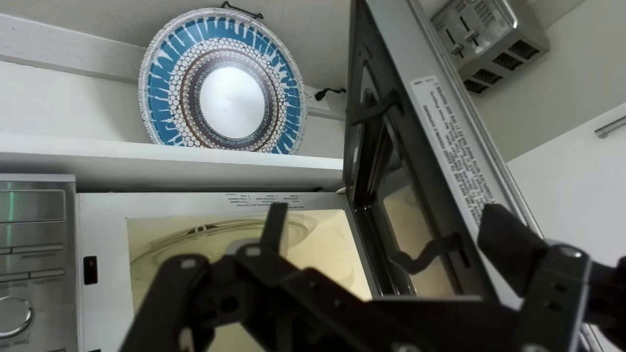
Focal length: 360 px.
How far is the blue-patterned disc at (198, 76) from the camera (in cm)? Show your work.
True size ≈ 41.0 cm
Edge pixels: (140, 72), (303, 85)
Size in the image = √((303 - 140)² + (85 - 72)²) = 164 px
Distance = focal length · true size / size in the image = 360 · 41.0 / 164 = 90.0 cm
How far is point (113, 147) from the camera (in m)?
0.353
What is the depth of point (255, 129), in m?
0.908
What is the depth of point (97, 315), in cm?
30.0
